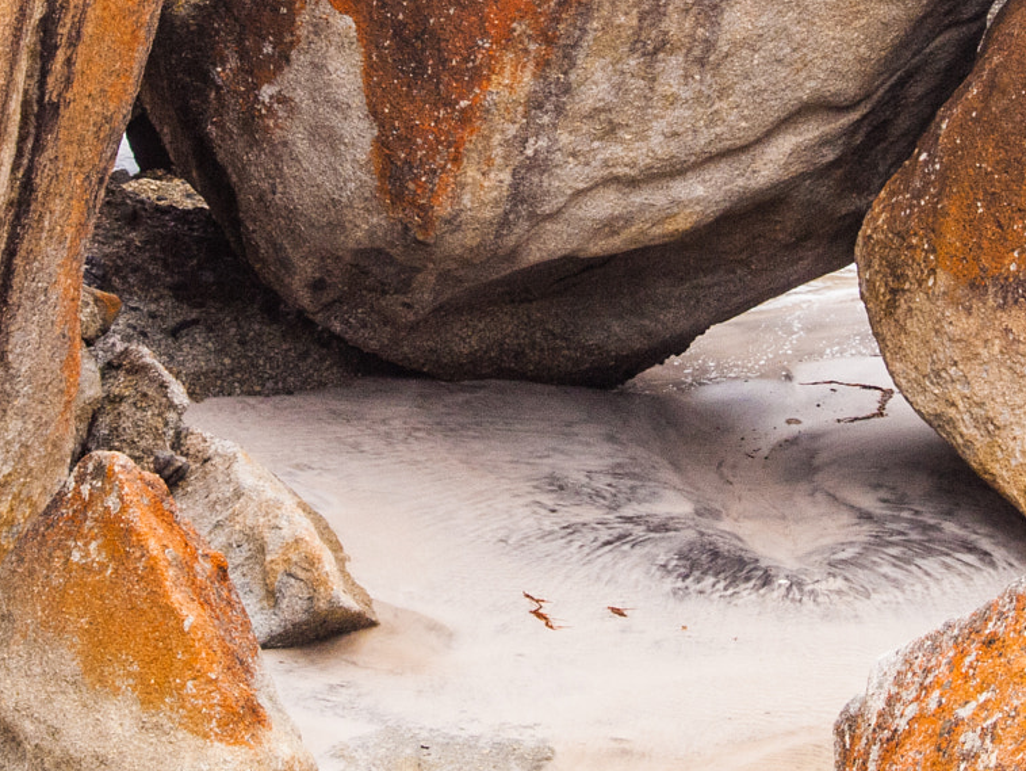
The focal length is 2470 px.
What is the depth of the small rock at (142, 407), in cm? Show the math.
Edges: (118, 344), (170, 488)
True span ≈ 21.9 cm
Span in the image = √((170 − 118)² + (488 − 344)²) = 153 px
Depth = focal length × true span / span in the image = 2470 × 21.9 / 153 = 353.5 cm
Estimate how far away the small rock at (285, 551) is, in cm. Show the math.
Edges: (190, 429), (323, 639)
True span ≈ 33.6 cm
Span in the image = √((323 − 190)² + (639 − 429)²) = 249 px
Depth = focal length × true span / span in the image = 2470 × 33.6 / 249 = 333.3 cm
